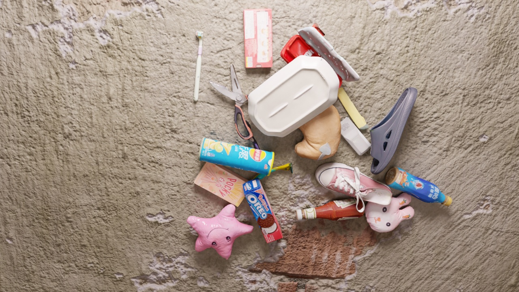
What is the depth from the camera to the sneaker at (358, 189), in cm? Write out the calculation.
Edge pixels: (322, 164), (387, 205)
True size across the view ≈ 22.8 cm
Size in pixels = √((387 − 322)² + (205 − 164)²) = 77 px
Focal length ≈ 370 px
Distance = focal length × true size ÷ size in pixels = 370 × 22.8 ÷ 77 = 109.6 cm
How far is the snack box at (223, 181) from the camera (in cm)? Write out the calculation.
Edge pixels: (199, 172), (244, 197)
True size across the view ≈ 15.7 cm
Size in pixels = √((244 − 199)² + (197 − 172)²) = 51 px
Distance = focal length × true size ÷ size in pixels = 370 × 15.7 ÷ 51 = 113.9 cm
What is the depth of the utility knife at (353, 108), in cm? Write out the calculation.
Edge pixels: (338, 90), (365, 129)
True size across the view ≈ 13.9 cm
Size in pixels = √((365 − 338)² + (129 − 90)²) = 47 px
Distance = focal length × true size ÷ size in pixels = 370 × 13.9 ÷ 47 = 109.4 cm
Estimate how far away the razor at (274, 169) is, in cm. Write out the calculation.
Edge pixels: (254, 177), (292, 169)
True size across the view ≈ 11.8 cm
Size in pixels = √((292 − 254)² + (177 − 169)²) = 39 px
Distance = focal length × true size ÷ size in pixels = 370 × 11.8 ÷ 39 = 111.9 cm
